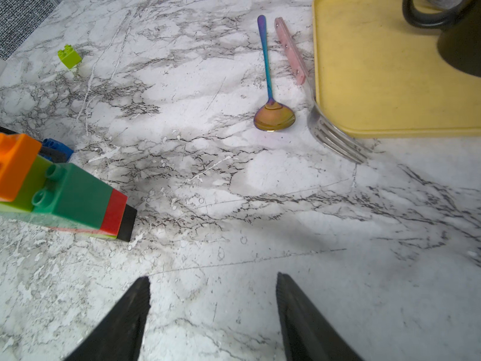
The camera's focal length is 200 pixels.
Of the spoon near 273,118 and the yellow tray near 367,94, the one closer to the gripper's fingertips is the spoon.
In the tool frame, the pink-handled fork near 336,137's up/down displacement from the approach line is 3.6 cm up.
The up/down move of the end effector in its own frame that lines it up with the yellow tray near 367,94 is 6.6 cm up.
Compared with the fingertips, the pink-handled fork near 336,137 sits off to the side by 11.0 cm right.
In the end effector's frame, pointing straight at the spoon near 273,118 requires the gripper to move up.
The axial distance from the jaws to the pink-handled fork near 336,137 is 11.3 cm.
